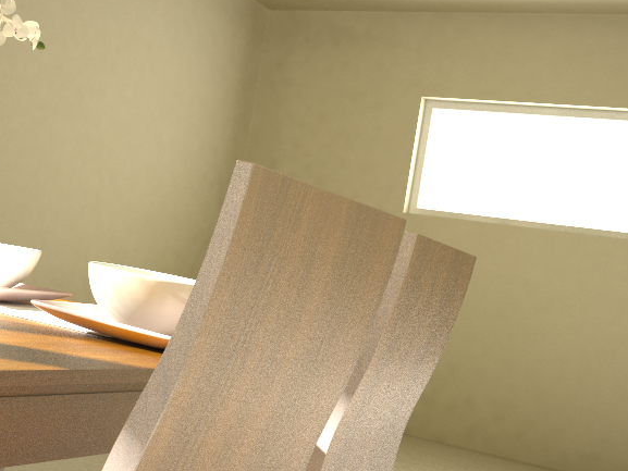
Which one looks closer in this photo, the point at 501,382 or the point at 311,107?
the point at 501,382

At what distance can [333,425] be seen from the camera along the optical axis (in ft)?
4.30

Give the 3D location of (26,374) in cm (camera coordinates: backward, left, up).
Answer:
(-98, 30, -14)

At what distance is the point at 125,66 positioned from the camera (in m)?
6.06

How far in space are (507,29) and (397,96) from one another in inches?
34.9

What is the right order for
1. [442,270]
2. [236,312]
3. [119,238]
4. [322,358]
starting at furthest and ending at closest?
1. [119,238]
2. [442,270]
3. [322,358]
4. [236,312]

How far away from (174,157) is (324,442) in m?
5.51

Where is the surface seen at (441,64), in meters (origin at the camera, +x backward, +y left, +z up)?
(-6.92, -0.90, 1.21)

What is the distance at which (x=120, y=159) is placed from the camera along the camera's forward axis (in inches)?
241

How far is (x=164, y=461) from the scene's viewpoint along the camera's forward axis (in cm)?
84

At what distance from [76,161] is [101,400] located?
15.9ft

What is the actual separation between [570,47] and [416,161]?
4.27 ft

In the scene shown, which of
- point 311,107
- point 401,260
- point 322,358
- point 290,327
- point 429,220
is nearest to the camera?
point 290,327

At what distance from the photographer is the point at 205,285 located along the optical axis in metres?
0.79

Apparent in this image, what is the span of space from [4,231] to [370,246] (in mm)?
4614

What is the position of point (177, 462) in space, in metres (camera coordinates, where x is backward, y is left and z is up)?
(-0.86, 0.12, -0.20)

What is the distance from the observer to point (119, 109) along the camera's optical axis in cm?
606

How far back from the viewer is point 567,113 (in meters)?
6.60

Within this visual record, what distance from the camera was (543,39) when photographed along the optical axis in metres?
6.63

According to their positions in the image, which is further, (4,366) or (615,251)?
(615,251)

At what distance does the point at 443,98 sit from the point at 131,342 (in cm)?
569

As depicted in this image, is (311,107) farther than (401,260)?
Yes

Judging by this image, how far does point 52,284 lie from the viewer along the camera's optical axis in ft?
18.7
